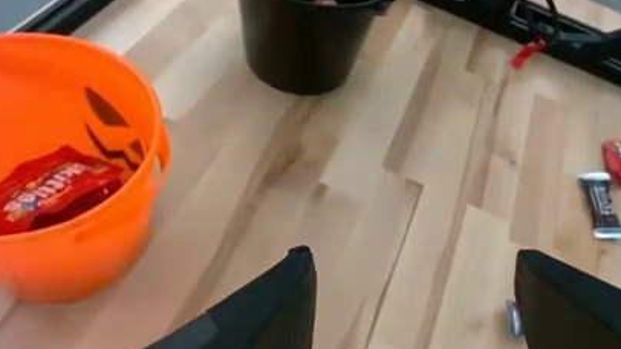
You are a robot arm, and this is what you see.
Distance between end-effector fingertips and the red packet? approx. 30.0 cm
